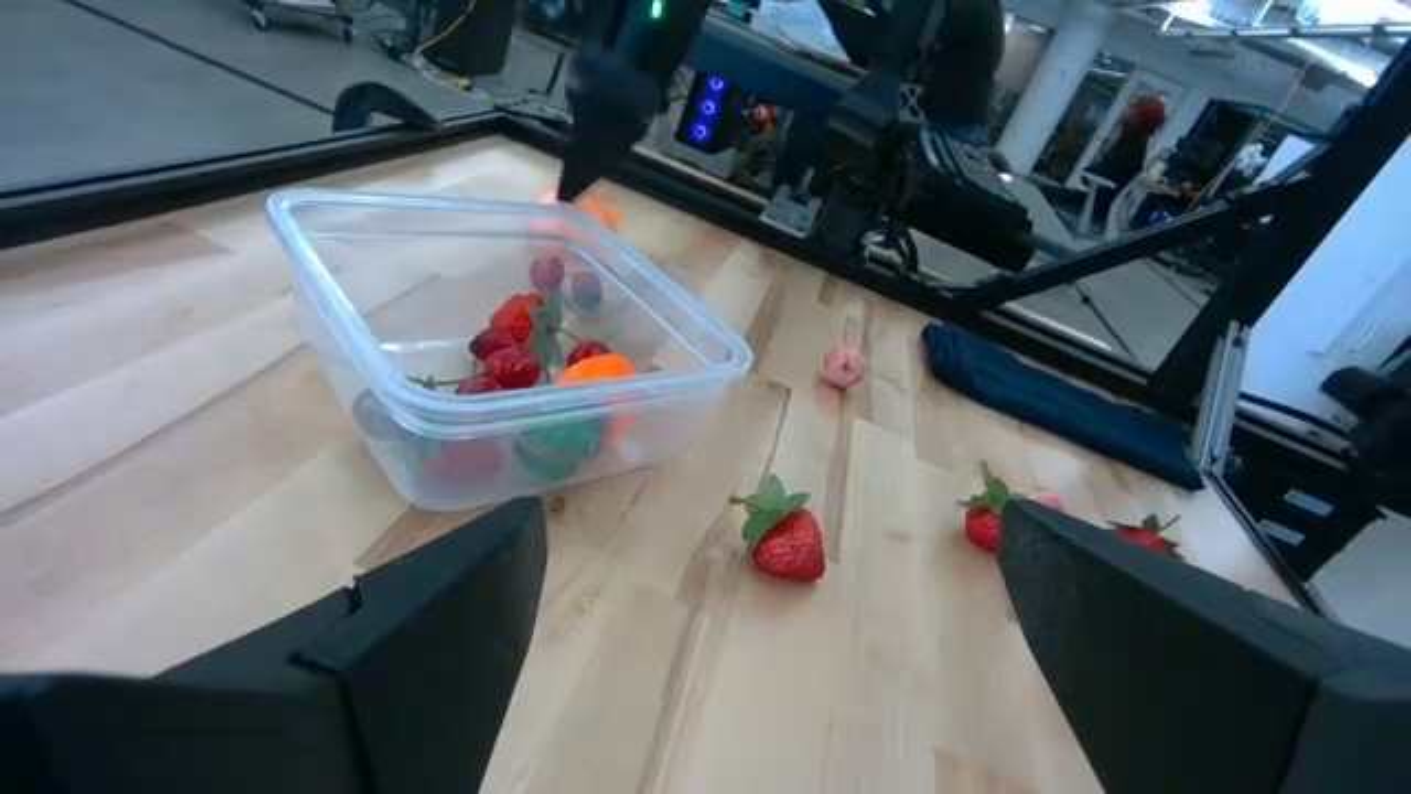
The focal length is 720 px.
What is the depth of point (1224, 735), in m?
0.066
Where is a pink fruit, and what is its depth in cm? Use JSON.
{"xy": [845, 362], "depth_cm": 56.0}
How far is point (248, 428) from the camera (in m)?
0.316
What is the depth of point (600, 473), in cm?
35.5
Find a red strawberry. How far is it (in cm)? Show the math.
Position in the image: (512, 365)
Endpoints: (486, 367), (541, 367)
Size in the image = 541 − 486 = 55 px
Actual size ≈ 2.8 cm
Distance from the camera = focal length × actual size ÷ size in the image = 720 × 2.8 ÷ 55 = 36.7 cm
